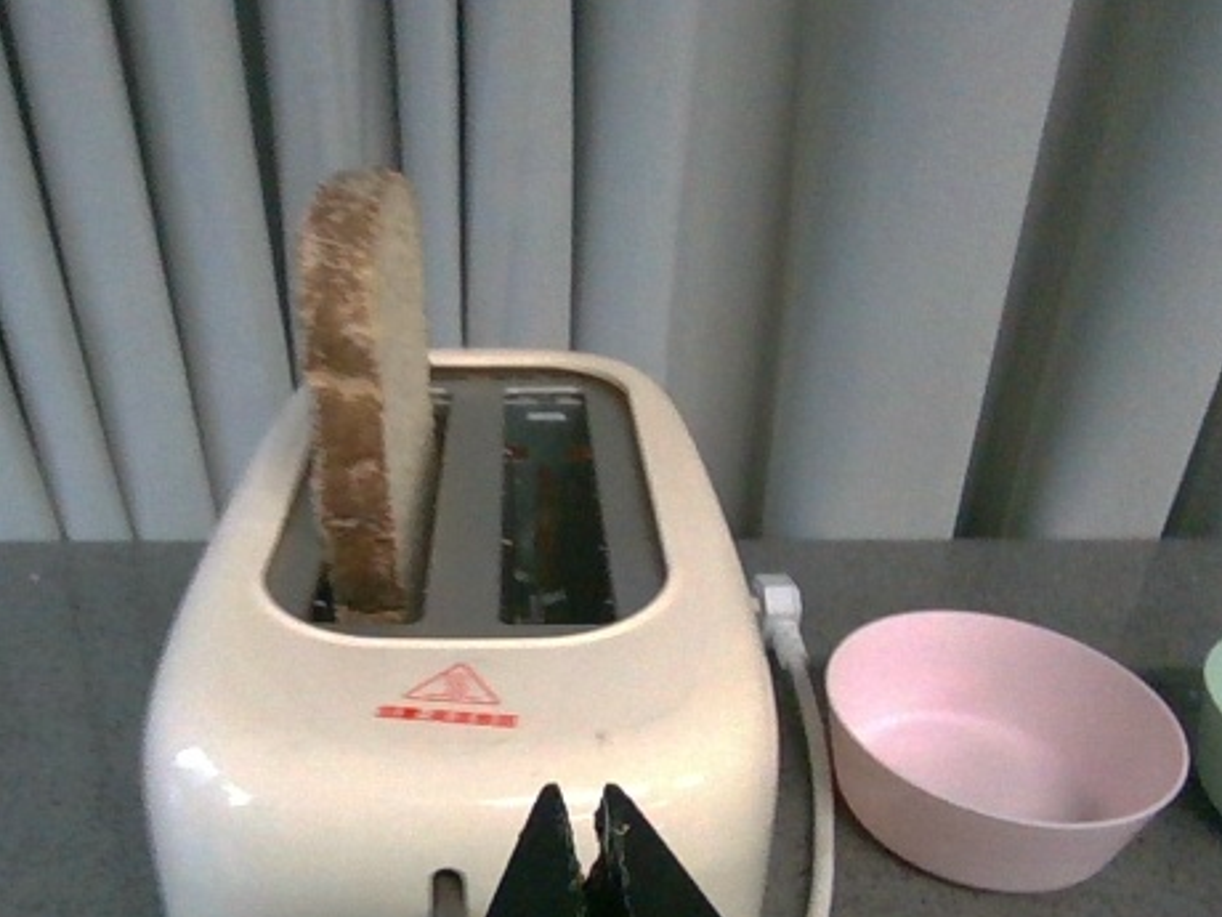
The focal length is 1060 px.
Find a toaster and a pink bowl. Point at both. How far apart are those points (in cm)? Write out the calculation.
Toaster: pixel (344, 774), depth ≈ 17.5 cm
Pink bowl: pixel (1005, 756), depth ≈ 40.9 cm
Gap across the image ≈ 23.3 cm
Depth gap = 40.9 - 17.5 = 23.4 cm
Straight-line distance = sqrt(gap across the image^2 + depth gap^2) = sqrt(23.3^2 + 23.4^2) = 33.0 cm
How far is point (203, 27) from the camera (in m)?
0.429
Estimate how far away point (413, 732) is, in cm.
17.9
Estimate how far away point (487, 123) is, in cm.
44.5
